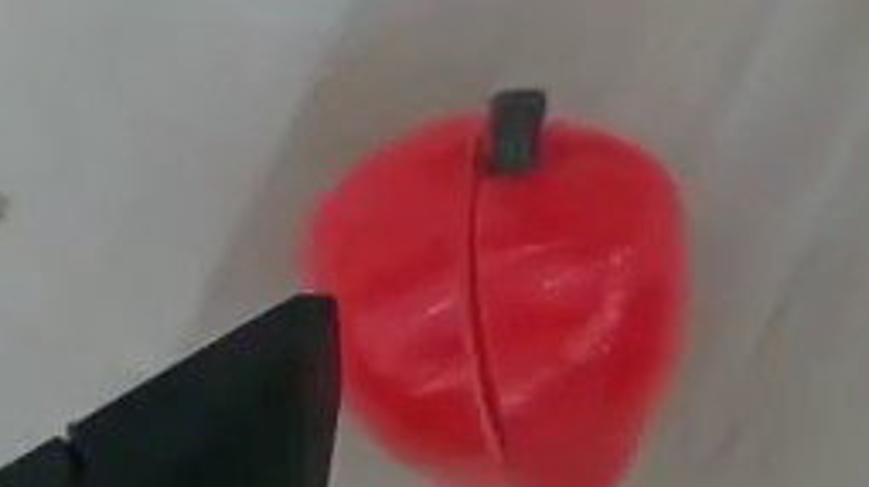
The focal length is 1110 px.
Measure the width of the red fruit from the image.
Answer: 55 millimeters
